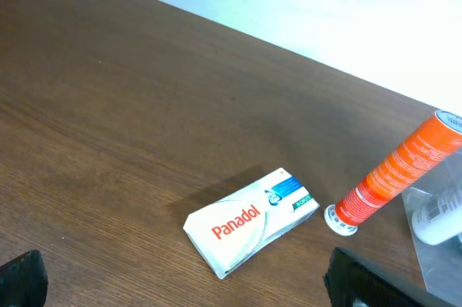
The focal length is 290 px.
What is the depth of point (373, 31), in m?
0.507
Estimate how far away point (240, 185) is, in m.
0.301
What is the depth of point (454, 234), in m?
0.277
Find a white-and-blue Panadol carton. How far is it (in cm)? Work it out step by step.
Location: (231, 228)
Edges: (234, 193), (269, 243)
Apparent size = sqrt((269 - 234)^2 + (243 - 193)^2) = 61 px
True size: about 5.0 cm
Depth = focal length * true size / apparent size = 290 * 5.0 / 61 = 23.8 cm
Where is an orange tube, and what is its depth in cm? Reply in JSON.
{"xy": [445, 131], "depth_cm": 19.7}
